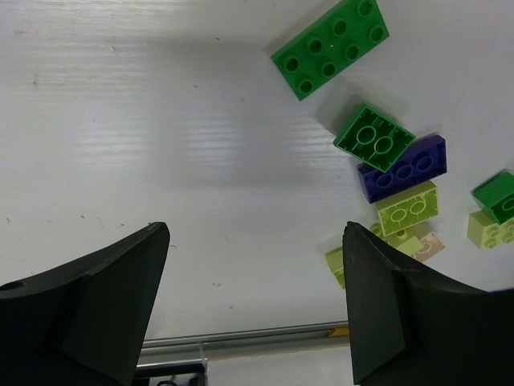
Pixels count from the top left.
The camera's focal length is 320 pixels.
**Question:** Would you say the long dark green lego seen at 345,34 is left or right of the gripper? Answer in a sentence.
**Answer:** It's right for the long dark green lego seen at 345,34.

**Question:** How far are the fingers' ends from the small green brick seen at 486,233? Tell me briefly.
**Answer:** About 25.3 cm from the small green brick seen at 486,233.

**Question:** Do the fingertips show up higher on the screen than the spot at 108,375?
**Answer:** Yes.

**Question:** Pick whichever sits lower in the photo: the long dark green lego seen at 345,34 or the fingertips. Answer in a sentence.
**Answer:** The fingertips are lower in the photo.

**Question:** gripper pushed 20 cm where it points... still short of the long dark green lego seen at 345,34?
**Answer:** No

